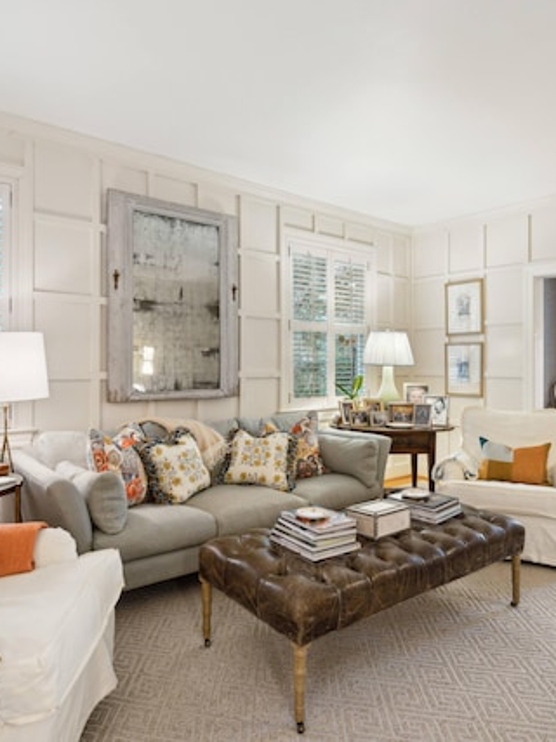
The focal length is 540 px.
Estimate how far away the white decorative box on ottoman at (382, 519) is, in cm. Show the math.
Edges: (355, 525), (410, 510)
True span: about 25.6 cm
Apparent span = sqrt((410 - 355)^2 + (525 - 510)^2) = 57 px
Distance from the camera = focal length * true span / apparent span = 540 * 25.6 / 57 = 242.5 cm
